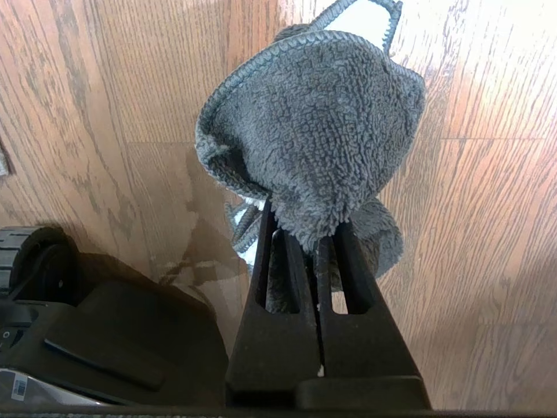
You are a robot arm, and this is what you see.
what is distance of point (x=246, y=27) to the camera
The depth is 0.391 m.
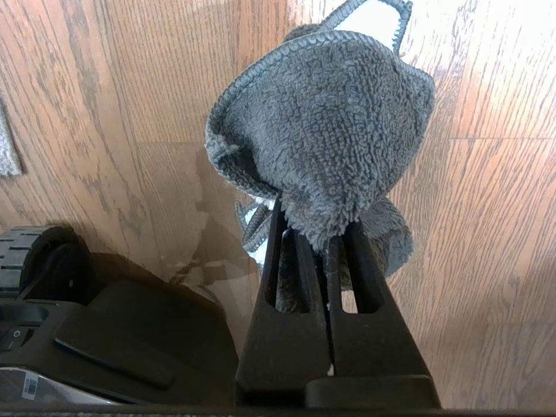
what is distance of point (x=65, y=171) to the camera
The depth is 0.478 m.
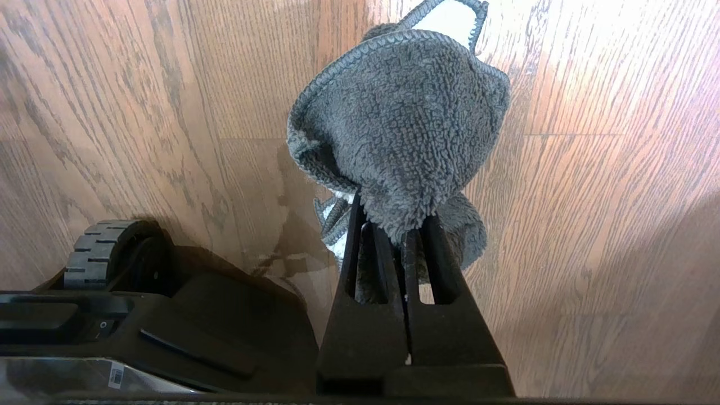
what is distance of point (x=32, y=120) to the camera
The depth is 0.448 m.
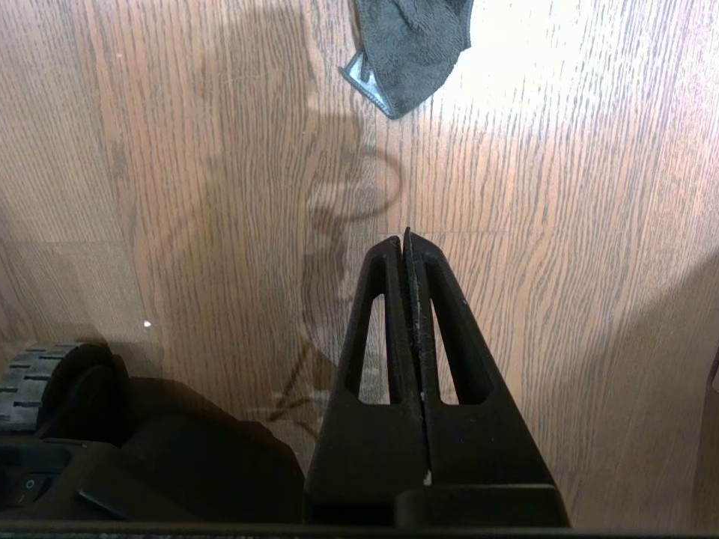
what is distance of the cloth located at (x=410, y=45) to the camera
The depth is 0.357 m.
